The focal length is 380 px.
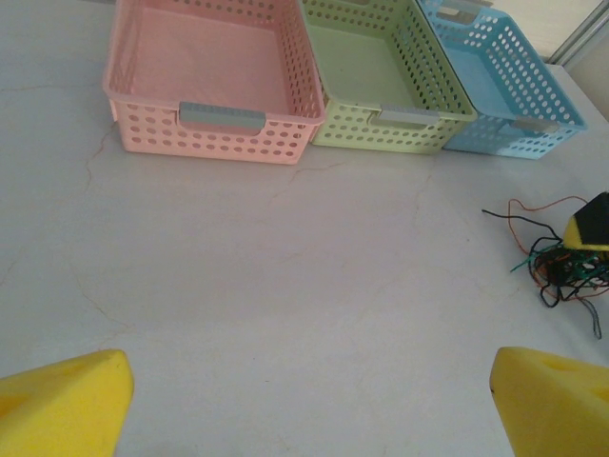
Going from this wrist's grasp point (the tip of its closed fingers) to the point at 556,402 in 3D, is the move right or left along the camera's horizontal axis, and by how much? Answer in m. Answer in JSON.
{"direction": "right", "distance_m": 0.047}

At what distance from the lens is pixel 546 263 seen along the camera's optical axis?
47.2 centimetres

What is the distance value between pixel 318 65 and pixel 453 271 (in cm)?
28.4

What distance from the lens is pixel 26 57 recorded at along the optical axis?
41.7cm

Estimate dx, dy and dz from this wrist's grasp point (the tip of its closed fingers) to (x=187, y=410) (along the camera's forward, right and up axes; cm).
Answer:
(19.4, -9.2, -10.7)

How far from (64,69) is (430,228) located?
0.468 meters

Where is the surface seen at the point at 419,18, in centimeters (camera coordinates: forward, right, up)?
(57.8, 17.8, 32.6)

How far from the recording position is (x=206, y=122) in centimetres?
34.8

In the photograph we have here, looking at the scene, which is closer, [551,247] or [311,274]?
[311,274]

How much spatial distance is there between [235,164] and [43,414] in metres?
0.375

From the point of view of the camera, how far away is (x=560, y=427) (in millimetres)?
70

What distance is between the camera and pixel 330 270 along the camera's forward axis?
0.389 meters

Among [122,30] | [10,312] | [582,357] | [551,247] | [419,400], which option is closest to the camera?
[10,312]

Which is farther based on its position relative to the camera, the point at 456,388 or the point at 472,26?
the point at 472,26

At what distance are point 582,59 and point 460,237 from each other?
0.666m

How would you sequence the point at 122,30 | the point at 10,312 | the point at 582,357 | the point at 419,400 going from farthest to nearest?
the point at 582,357
the point at 122,30
the point at 419,400
the point at 10,312

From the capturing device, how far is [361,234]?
1.392 feet

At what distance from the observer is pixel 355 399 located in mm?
329

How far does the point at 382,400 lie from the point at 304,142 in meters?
0.269

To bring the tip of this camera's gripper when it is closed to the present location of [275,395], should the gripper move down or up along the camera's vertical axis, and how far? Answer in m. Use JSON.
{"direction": "down", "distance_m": 0.105}

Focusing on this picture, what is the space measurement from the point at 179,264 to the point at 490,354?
331mm

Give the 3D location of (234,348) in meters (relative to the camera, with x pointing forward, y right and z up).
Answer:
(0.322, -0.061, -0.104)

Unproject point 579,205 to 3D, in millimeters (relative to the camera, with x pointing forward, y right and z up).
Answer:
(573, 424, 35)

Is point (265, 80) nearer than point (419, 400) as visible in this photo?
No

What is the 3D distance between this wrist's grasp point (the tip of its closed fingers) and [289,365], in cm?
25.0

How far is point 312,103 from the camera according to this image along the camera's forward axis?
0.411 m

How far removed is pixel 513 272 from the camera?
461mm
